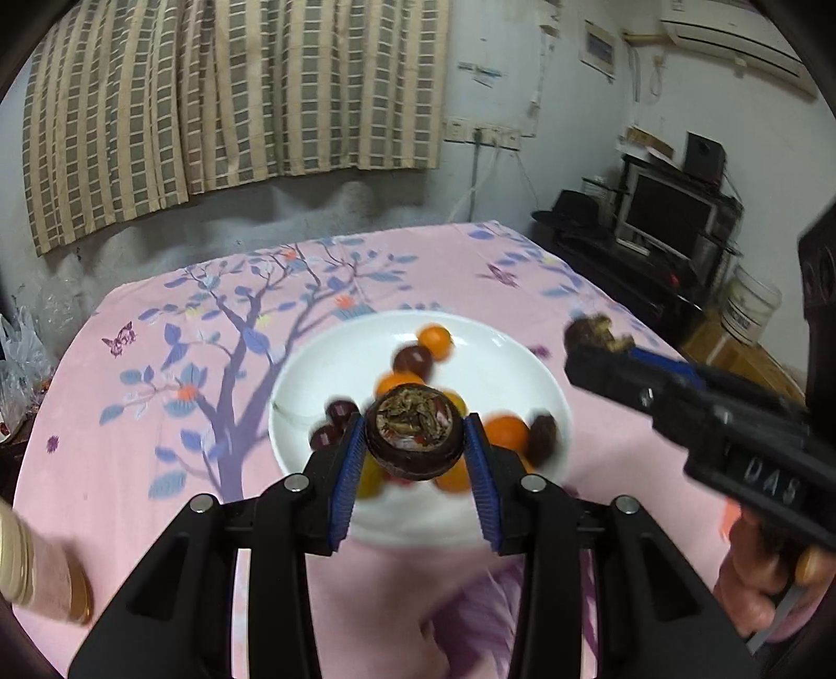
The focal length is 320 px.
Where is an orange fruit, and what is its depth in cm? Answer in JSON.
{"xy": [437, 338], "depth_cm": 32.3}
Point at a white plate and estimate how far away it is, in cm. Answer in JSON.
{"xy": [495, 373], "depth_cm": 32.6}
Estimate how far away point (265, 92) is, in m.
0.58
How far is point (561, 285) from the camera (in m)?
0.49
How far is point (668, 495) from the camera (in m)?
0.21
